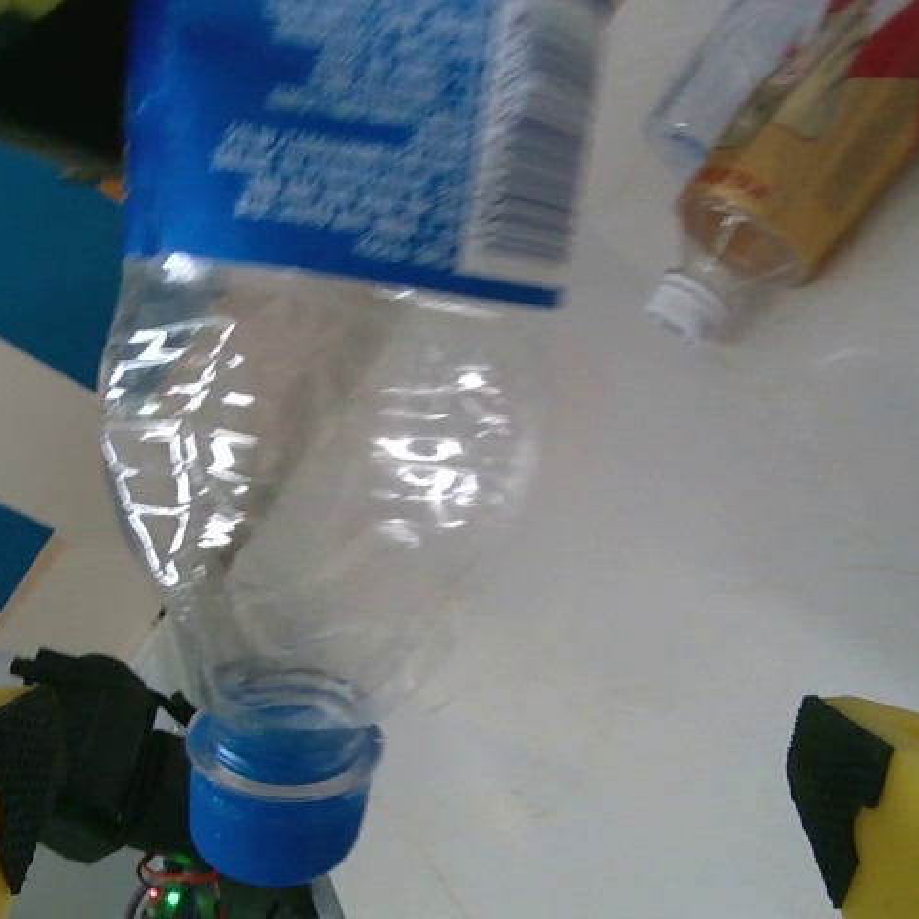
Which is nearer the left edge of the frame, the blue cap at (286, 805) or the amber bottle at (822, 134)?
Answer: the blue cap
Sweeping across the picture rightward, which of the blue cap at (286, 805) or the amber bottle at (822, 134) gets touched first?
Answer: the blue cap
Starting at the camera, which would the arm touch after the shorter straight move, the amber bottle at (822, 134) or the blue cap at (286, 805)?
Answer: the blue cap
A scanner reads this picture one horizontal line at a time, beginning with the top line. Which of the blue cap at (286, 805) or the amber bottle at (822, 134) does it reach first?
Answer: the amber bottle
